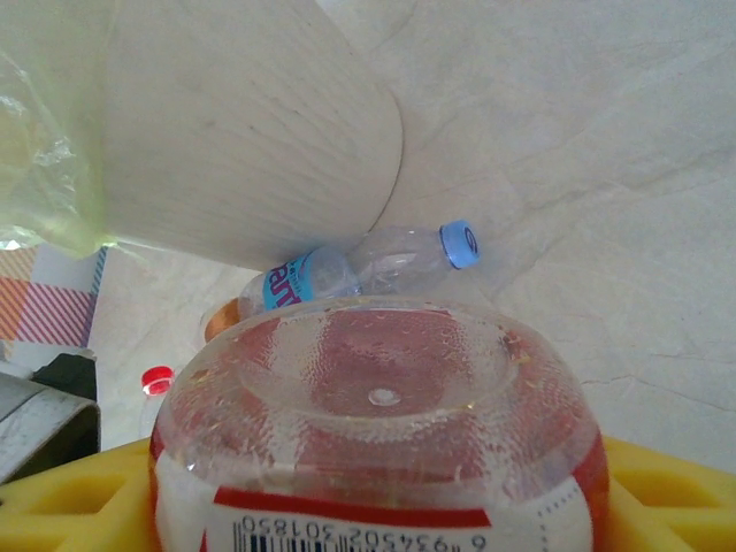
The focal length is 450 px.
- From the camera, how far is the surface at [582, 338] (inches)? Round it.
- 11in.
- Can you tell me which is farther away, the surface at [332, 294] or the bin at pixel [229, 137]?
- The surface at [332, 294].
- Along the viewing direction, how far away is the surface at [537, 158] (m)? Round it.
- 0.32m.
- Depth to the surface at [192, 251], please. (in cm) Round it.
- 34cm.
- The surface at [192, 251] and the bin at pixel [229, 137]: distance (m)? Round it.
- 0.11m.
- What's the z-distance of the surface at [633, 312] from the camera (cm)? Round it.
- 27cm.
